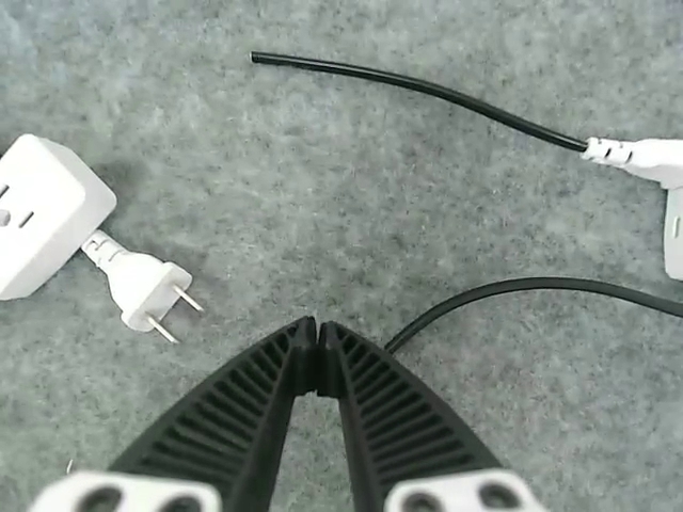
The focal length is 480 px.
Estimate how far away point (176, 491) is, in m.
0.072
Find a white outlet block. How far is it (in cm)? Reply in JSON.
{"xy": [56, 202], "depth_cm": 15.6}
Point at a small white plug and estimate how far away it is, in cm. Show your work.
Position in the image: (145, 285)
Edges: (123, 321), (152, 256)
Size in pixels = √((152 − 123)² + (321 − 256)²) = 71 px
Real size ≈ 2.3 cm
Distance = focal length × real size ÷ size in pixels = 480 × 2.3 ÷ 71 = 15.5 cm
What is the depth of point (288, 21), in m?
0.192
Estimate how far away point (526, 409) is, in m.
0.167
